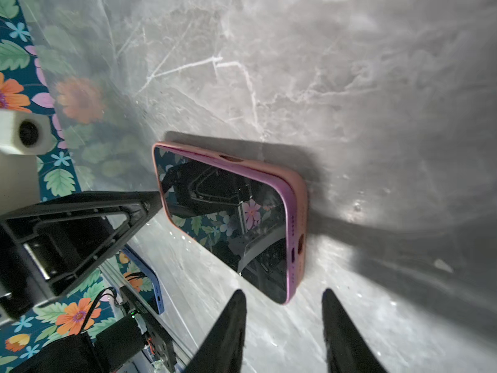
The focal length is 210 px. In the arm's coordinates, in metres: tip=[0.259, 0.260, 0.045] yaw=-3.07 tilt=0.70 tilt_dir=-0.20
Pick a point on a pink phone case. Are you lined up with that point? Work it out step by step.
Pink phone case: at (283, 179)
Where the gripper would land, going straight down: (296, 279)
Error right in the picture ≈ -0.011 m
Error up in the picture ≈ 0.047 m
Picture right, in the arm's axes = (cos(yaw), sin(yaw)) = (cos(-3.07), sin(-3.07)) = (-0.997, -0.072)
Picture up, in the arm's axes = (-sin(yaw), cos(yaw)) = (0.072, -0.997)
Move = error right × picture right + error up × picture up = -0.011 × (-0.997, -0.072) + 0.047 × (0.072, -0.997) = (0.014, -0.046) m
New position = tip + move = (0.259, 0.260) + (0.014, -0.046) = (0.273, 0.214) m
Length of the move = √(0.014² + (-0.046)²) = 0.048 m
Lined up (within 0.02 m)? 0.048 ≥ 0.02, so no
